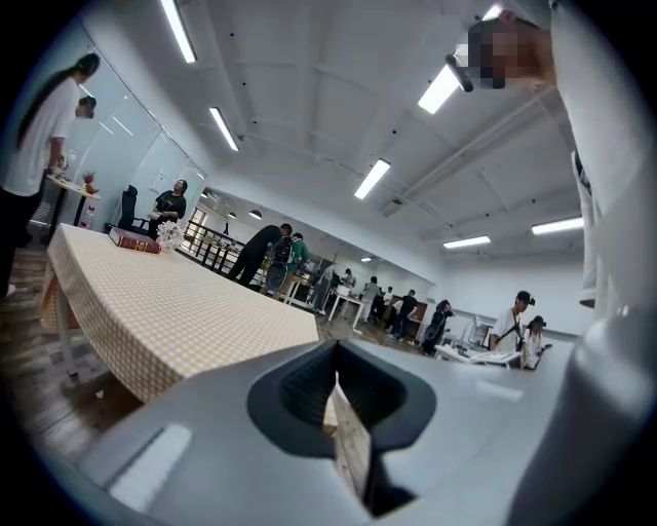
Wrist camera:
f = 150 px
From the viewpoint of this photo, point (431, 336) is 3413 mm away.
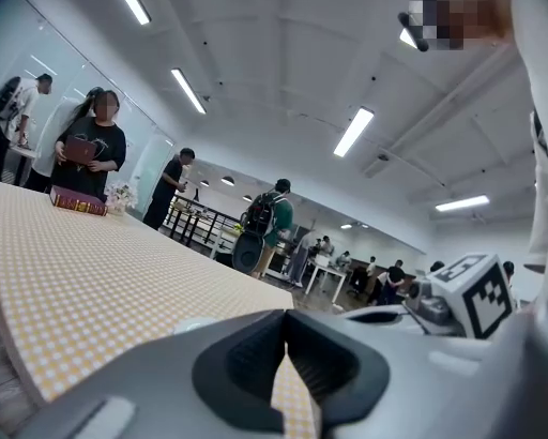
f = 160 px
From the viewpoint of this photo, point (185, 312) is 316 mm away.
